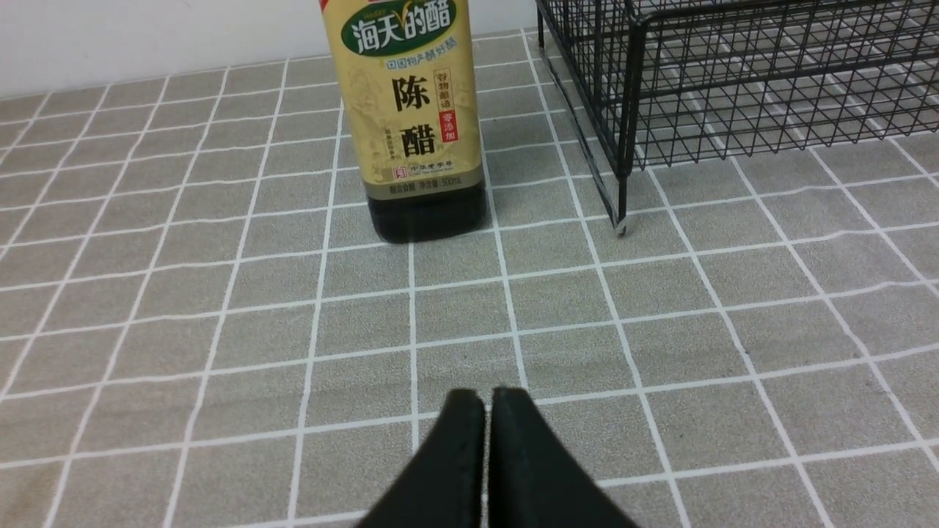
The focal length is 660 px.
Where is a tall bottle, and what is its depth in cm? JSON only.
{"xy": [418, 111], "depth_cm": 31.8}
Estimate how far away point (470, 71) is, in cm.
31.7
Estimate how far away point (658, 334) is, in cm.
30.3
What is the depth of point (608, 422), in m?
0.271
